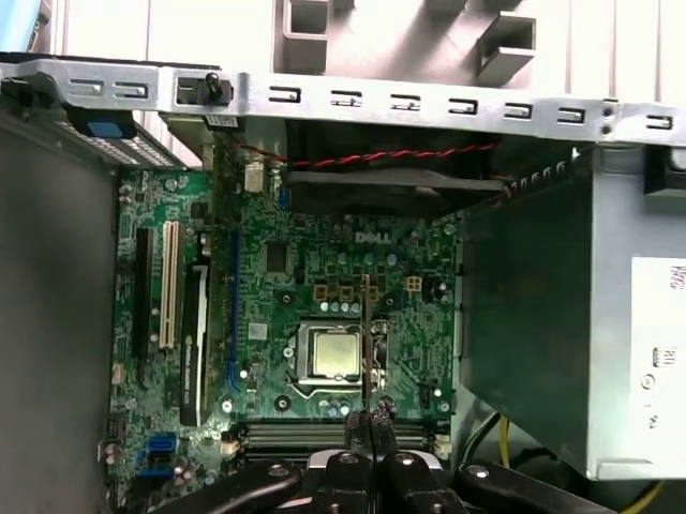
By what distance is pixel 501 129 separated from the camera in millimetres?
160

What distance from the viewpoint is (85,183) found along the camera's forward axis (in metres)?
0.26

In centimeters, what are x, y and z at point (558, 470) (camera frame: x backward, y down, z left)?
(-33.1, 16.4, -17.1)

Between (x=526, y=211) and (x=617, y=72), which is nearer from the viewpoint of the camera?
(x=526, y=211)

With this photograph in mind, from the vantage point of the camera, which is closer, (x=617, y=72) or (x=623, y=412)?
(x=623, y=412)

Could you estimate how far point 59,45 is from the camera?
0.31 m

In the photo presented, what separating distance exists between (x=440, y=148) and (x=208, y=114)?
89 millimetres

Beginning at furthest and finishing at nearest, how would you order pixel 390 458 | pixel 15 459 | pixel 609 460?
1. pixel 15 459
2. pixel 609 460
3. pixel 390 458

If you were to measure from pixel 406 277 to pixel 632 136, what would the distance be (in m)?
0.17

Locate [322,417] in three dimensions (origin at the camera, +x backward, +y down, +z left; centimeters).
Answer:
(-30.7, 11.2, 1.4)

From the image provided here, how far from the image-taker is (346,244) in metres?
0.31

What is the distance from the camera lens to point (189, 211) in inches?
11.89

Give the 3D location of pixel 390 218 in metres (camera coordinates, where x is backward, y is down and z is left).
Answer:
(-0.314, -0.032, -0.036)

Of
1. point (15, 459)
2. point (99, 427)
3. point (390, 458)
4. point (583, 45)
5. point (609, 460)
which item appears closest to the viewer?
point (390, 458)

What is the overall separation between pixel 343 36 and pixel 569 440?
30.4 centimetres

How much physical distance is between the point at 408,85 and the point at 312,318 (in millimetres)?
188

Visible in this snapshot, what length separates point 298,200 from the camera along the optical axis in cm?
23.0

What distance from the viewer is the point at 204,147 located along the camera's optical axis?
0.777ft

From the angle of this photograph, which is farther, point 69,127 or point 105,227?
point 105,227

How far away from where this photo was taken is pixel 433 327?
315mm

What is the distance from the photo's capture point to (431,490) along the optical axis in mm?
96

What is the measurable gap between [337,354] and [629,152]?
0.21m

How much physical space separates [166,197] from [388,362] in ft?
0.65
